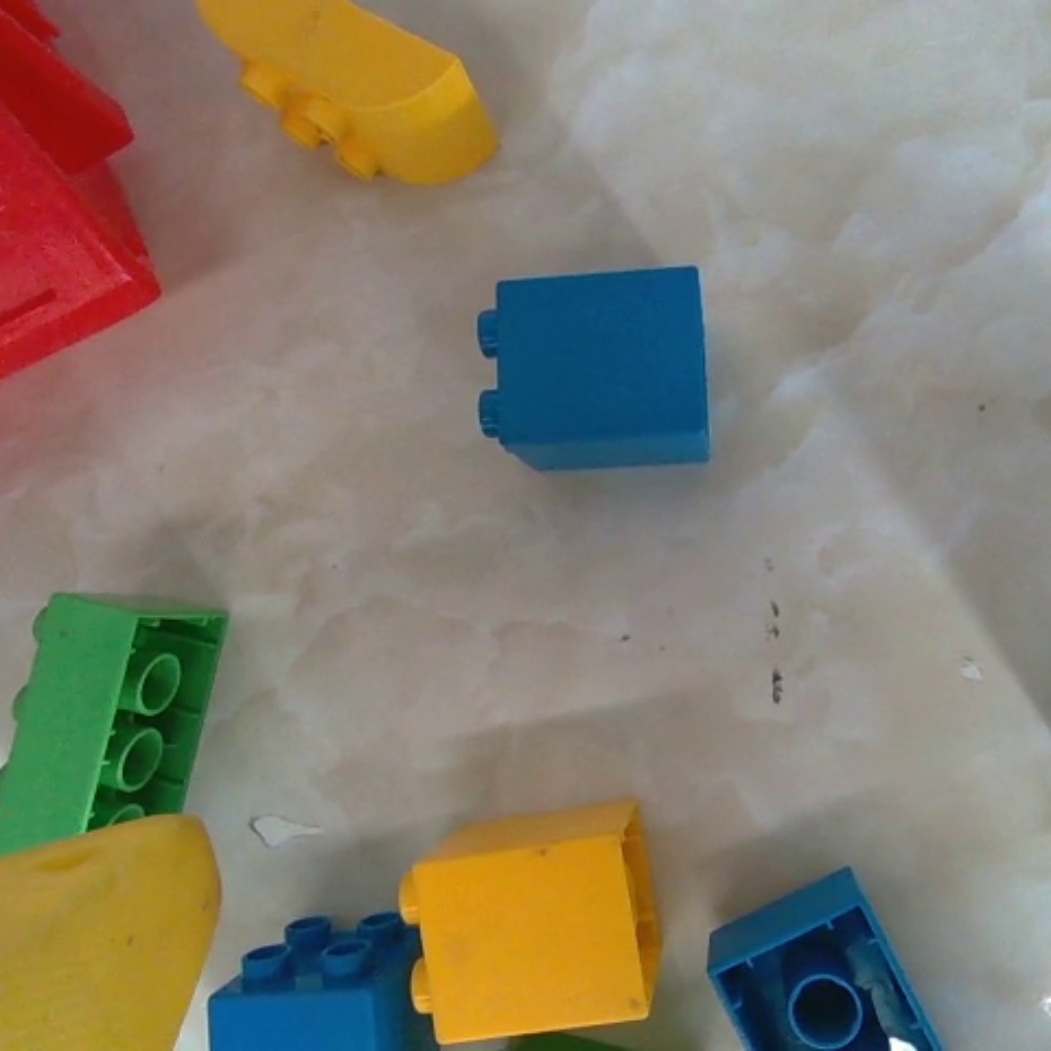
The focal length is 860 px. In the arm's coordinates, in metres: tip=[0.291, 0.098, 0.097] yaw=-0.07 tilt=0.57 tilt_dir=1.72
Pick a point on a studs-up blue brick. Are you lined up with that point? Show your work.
Studs-up blue brick: at (307, 986)
Where the gripper would land: (694, 748)
Gap right in the picture ≈ -0.069 m
Gap up in the picture ≈ -0.040 m
Picture right, in the arm's axes = (cos(yaw), sin(yaw)) = (cos(-0.07), sin(-0.07)) = (0.998, -0.070)
Picture up, in the arm's axes = (-sin(yaw), cos(yaw)) = (0.070, 0.998)
Move = gap right × picture right + gap up × picture up = -0.069 × (0.998, -0.070) + (-0.040) × (0.070, 0.998) = (-0.072, -0.035) m
Target = tip + move = (0.291, 0.098) + (-0.072, -0.035) = (0.219, 0.063) m
Length of the move = √((-0.072)² + (-0.035)²) = 0.080 m
Lined up (within 0.02 m)? 0.080 ≥ 0.02, so no
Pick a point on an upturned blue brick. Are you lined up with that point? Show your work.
Upturned blue brick: at (822, 997)
Where the gripper would land: (694, 748)
Gap right in the picture ≈ 0.025 m
Gap up in the picture ≈ -0.042 m
Picture right, in the arm's axes = (cos(yaw), sin(yaw)) = (cos(-0.07), sin(-0.07)) = (0.998, -0.070)
Picture up, in the arm's axes = (-sin(yaw), cos(yaw)) = (0.070, 0.998)
Move = gap right × picture right + gap up × picture up = 0.025 × (0.998, -0.070) + (-0.042) × (0.070, 0.998) = (0.022, -0.044) m
Target = tip + move = (0.291, 0.098) + (0.022, -0.044) = (0.313, 0.054) m
Length of the move = √(0.022² + (-0.044)²) = 0.049 m
Lined up (within 0.02 m)? 0.049 ≥ 0.02, so no
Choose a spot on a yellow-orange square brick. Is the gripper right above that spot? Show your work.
Yellow-orange square brick: at (530, 916)
Where the gripper would land: (694, 748)
Gap right in the picture ≈ -0.026 m
Gap up in the picture ≈ -0.025 m
Picture right, in the arm's axes = (cos(yaw), sin(yaw)) = (cos(-0.07), sin(-0.07)) = (0.998, -0.070)
Picture up, in the arm's axes = (-sin(yaw), cos(yaw)) = (0.070, 0.998)
Move = gap right × picture right + gap up × picture up = -0.026 × (0.998, -0.070) + (-0.025) × (0.070, 0.998) = (-0.028, -0.023) m
Target = tip + move = (0.291, 0.098) + (-0.028, -0.023) = (0.263, 0.075) m
Length of the move = √((-0.028)² + (-0.023)²) = 0.036 m
Lined up (within 0.02 m)? 0.036 ≥ 0.02, so no
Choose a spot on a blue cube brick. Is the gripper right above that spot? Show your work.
Blue cube brick: at (596, 368)
Where the gripper would land: (694, 748)
Gap right in the picture ≈ -0.015 m
Gap up in the picture ≈ 0.073 m
Picture right, in the arm's axes = (cos(yaw), sin(yaw)) = (cos(-0.07), sin(-0.07)) = (0.998, -0.070)
Picture up, in the arm's axes = (-sin(yaw), cos(yaw)) = (0.070, 0.998)
Move = gap right × picture right + gap up × picture up = -0.015 × (0.998, -0.070) + 0.073 × (0.070, 0.998) = (-0.010, 0.074) m
Target = tip + move = (0.291, 0.098) + (-0.010, 0.074) = (0.281, 0.172) m
Length of the move = √((-0.010)² + 0.074²) = 0.075 m
Lined up (within 0.02 m)? 0.075 ≥ 0.02, so no
